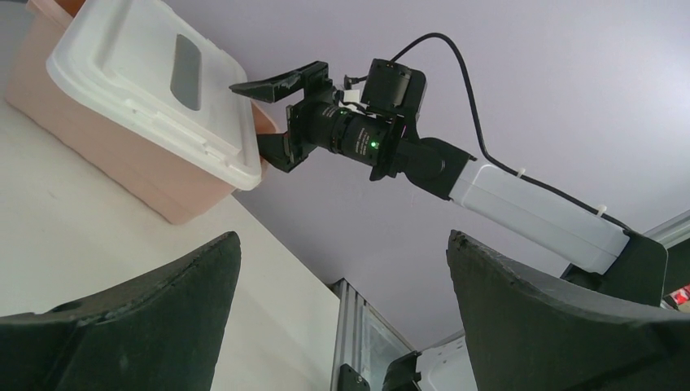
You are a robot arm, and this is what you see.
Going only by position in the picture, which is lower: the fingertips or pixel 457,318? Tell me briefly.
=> In the picture, pixel 457,318 appears lower than the fingertips.
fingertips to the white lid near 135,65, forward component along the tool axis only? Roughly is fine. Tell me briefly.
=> Around 23 cm forward.
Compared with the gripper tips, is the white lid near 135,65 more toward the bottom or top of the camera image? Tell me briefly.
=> The white lid near 135,65 is closer to the top edge than the gripper tips.
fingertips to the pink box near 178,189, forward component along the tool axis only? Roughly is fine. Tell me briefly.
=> Around 20 cm forward.
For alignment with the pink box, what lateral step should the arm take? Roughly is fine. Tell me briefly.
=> Should be 21 cm left.
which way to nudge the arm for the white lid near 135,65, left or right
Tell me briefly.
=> Left.
